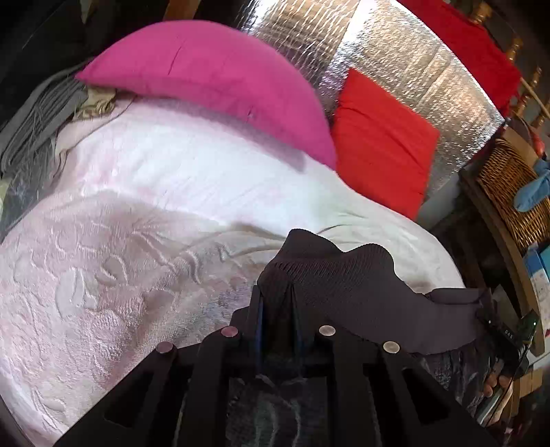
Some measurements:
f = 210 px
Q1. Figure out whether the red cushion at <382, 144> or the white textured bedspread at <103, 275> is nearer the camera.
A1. The white textured bedspread

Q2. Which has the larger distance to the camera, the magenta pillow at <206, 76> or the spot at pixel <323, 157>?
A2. The spot at pixel <323, 157>

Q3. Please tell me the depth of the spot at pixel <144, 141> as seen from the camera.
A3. ~22.7 cm

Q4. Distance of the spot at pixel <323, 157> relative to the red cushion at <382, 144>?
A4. ~41.3 cm

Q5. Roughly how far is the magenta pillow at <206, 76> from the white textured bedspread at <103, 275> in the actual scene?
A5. ~24.7 cm

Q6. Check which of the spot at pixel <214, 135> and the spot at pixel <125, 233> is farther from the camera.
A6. The spot at pixel <214, 135>

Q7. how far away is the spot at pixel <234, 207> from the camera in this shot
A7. ~27.5 cm

